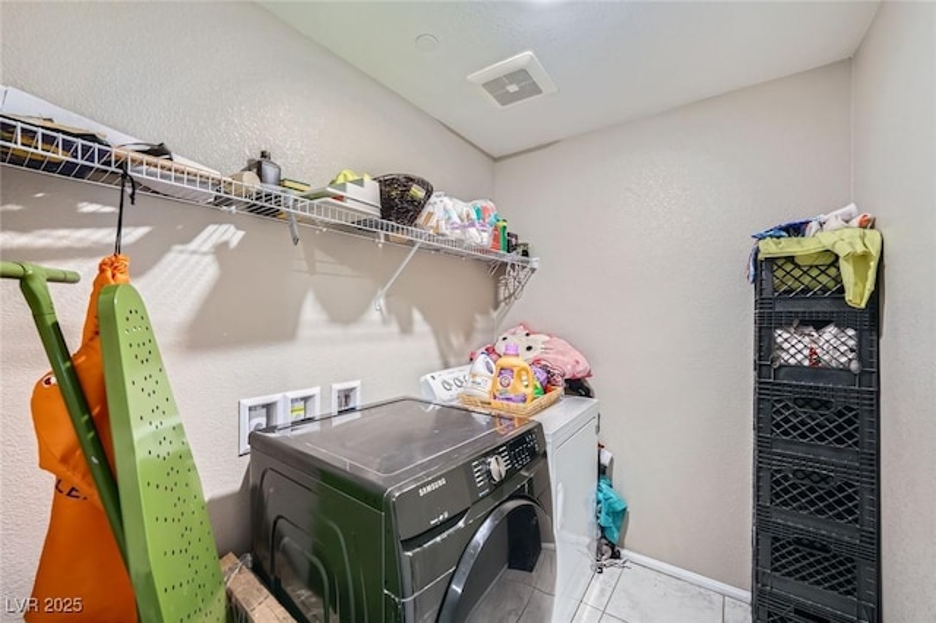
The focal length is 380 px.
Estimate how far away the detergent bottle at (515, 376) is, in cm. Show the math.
Endpoints: (512, 341), (512, 403)
Physical size ≈ 28.5 cm
Apparent size = 403 - 341 = 62 px
Depth = focal length · physical size / apparent size = 380 · 28.5 / 62 = 174.7 cm
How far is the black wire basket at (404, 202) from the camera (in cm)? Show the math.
Endpoints: (379, 193), (433, 193)
Physical size ≈ 20.4 cm
Apparent size = 433 - 379 = 54 px
Depth = focal length · physical size / apparent size = 380 · 20.4 / 54 = 143.6 cm
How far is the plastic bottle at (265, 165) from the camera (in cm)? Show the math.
Endpoints: (260, 151), (279, 185)
Physical size ≈ 12.4 cm
Apparent size = √((279 - 260)² + (185 - 151)²) = 39 px
Depth = focal length · physical size / apparent size = 380 · 12.4 / 39 = 120.8 cm
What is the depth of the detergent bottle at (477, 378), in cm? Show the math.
Endpoints: (484, 352), (476, 398)
Physical size ≈ 22.6 cm
Apparent size = √((484 - 476)² + (398 - 352)²) = 47 px
Depth = focal length · physical size / apparent size = 380 · 22.6 / 47 = 182.7 cm
